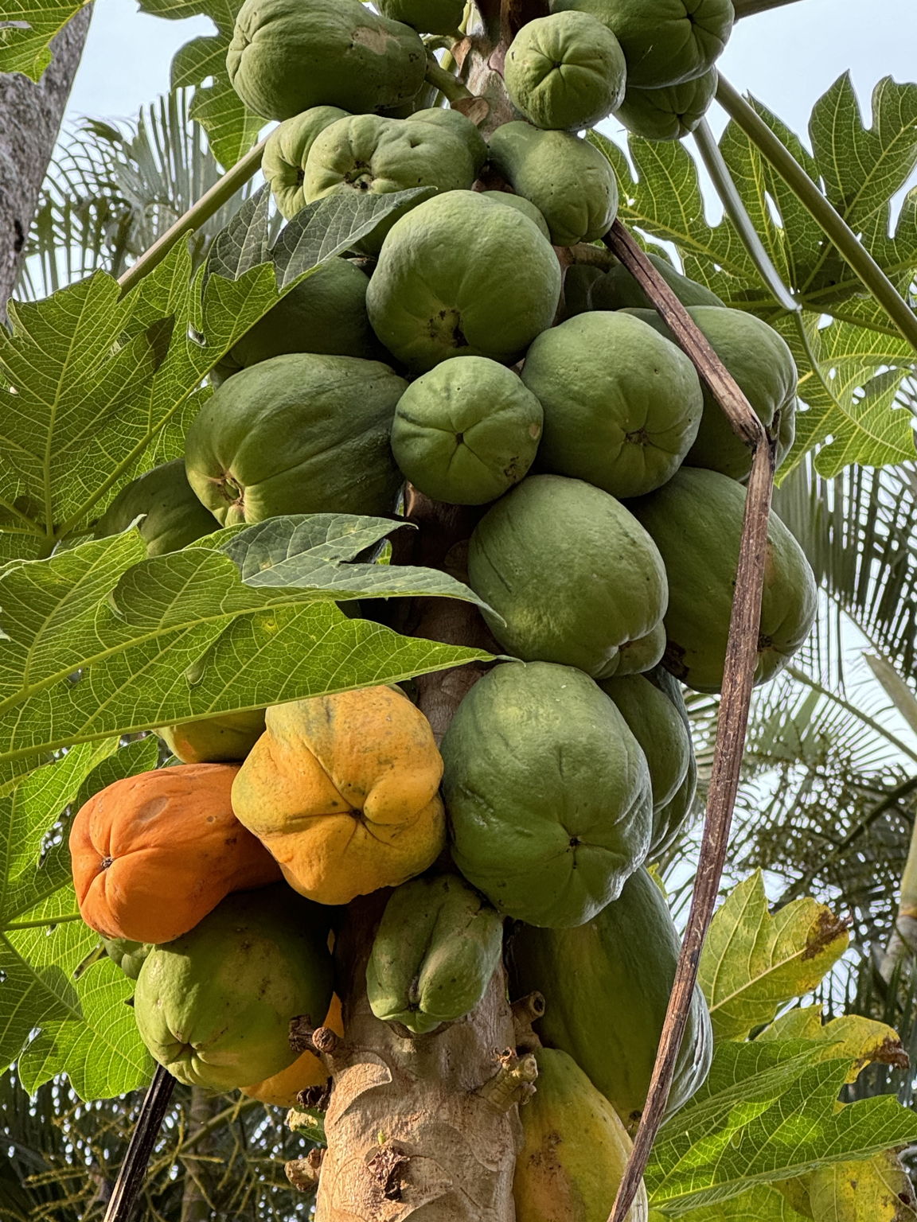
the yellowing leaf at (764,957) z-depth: 165 cm
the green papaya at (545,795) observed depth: 118 cm
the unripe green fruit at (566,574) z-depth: 125 cm
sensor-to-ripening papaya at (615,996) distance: 127 cm
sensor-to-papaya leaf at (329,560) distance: 114 cm
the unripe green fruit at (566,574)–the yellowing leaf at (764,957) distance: 55 cm
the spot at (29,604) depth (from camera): 114 cm
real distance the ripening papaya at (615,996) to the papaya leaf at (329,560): 36 cm
